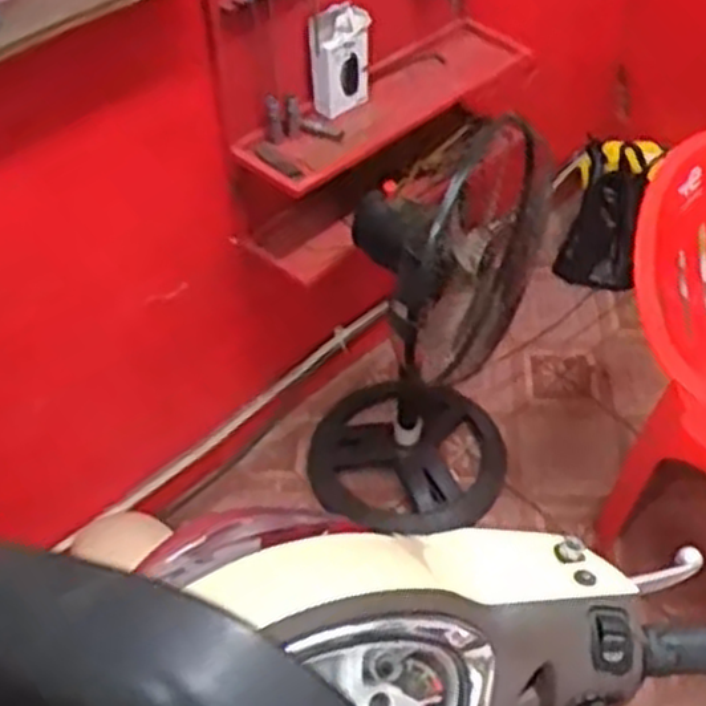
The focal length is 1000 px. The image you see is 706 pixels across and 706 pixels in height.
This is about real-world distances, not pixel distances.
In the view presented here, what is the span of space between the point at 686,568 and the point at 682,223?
874 millimetres

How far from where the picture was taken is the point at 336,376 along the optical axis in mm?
2096

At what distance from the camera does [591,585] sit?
0.591 meters

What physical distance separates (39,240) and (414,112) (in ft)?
1.999

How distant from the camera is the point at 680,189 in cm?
140.3

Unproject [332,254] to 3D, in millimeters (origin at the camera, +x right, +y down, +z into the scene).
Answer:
(-32, -158, 1601)

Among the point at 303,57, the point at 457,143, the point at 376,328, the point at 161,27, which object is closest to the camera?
the point at 161,27

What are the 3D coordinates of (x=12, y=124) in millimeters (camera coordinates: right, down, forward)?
(-436, -294, 1299)

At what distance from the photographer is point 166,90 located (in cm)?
139.9

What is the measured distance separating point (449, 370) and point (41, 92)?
715mm

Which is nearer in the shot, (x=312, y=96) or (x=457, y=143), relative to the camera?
(x=312, y=96)

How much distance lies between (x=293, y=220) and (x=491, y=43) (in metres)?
0.457

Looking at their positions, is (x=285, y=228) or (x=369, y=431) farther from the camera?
(x=369, y=431)

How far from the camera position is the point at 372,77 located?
1.679 m

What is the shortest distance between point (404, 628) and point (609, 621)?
130mm

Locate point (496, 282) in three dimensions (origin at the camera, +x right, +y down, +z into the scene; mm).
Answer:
(219, -108, 1518)

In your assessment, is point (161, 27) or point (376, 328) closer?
point (161, 27)

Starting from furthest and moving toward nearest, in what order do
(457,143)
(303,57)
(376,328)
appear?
1. (376,328)
2. (457,143)
3. (303,57)

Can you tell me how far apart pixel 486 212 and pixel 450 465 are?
0.619m

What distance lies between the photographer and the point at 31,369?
5.071 feet

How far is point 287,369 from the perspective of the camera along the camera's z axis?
6.425ft

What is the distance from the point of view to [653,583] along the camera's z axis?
68.6 cm

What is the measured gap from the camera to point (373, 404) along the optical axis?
202.1 cm
